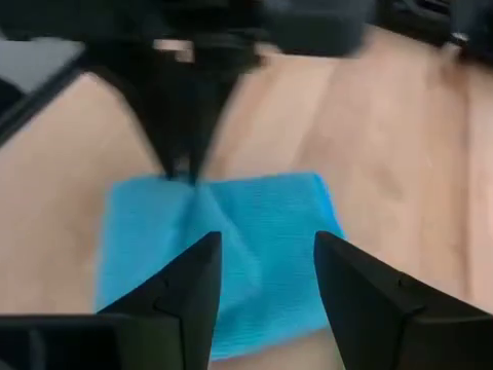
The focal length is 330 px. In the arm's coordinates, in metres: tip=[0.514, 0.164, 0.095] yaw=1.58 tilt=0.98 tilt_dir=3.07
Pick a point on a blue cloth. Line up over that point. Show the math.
Blue cloth: at (268, 212)
Spot straight below the gripper: (242, 312)
Error right in the image ≈ 0.016 m
Error up in the image ≈ 0.061 m
Image right, in the arm's axes = (cos(yaw), sin(yaw)) = (cos(1.58), sin(1.58)) = (-0.009, 1.000)
Image up, in the arm's axes = (-sin(yaw), cos(yaw)) = (-1.000, -0.009)
Move = error right · image right + error up · image up = 0.016 · (-0.009, 1.000) + 0.061 · (-1.000, -0.009) = (-0.061, 0.015) m
Target = tip + move = (0.514, 0.164) + (-0.061, 0.015) = (0.453, 0.179) m
Length of the move = √((-0.061)² + 0.015²) = 0.063 m
Lined up to begin with (within 0.02 m)? 0.063 ≥ 0.02, so no
